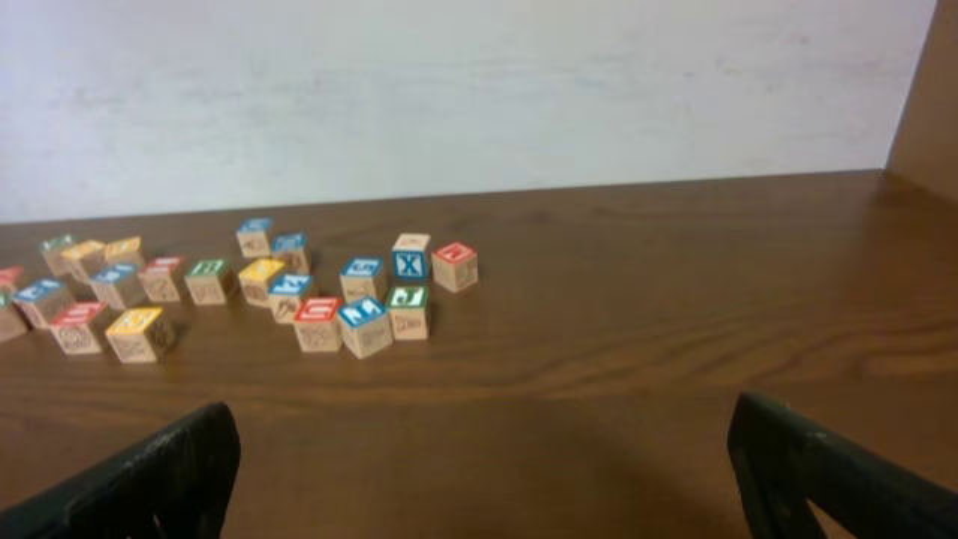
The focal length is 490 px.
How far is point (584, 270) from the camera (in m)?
0.45
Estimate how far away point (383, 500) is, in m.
0.27
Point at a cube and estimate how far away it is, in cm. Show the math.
Location: (315, 321)
Edge pixels: (318, 298), (318, 351)
Apparent size = 351 - 298 = 53 px
Physical size: about 4.0 cm
Depth = focal length * physical size / apparent size = 490 * 4.0 / 53 = 37.0 cm
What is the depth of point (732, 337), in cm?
35.9
